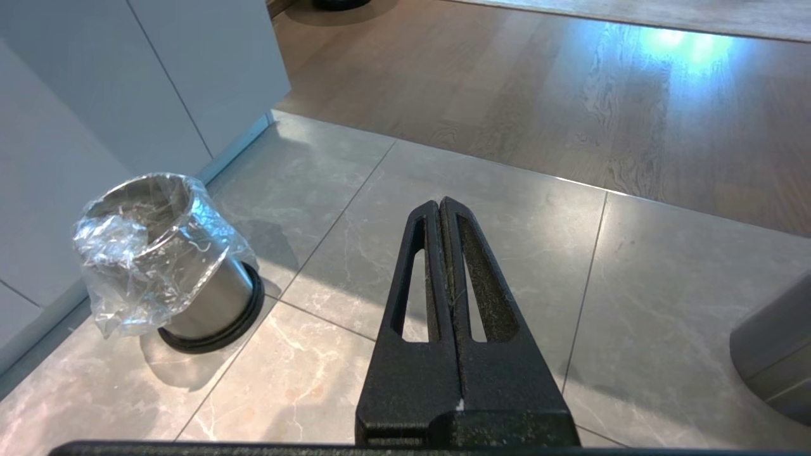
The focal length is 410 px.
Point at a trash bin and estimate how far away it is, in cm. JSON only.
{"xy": [173, 280], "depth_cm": 64.0}
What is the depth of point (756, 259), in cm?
85.8
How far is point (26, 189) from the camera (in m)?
0.70
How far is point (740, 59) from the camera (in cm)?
135.3
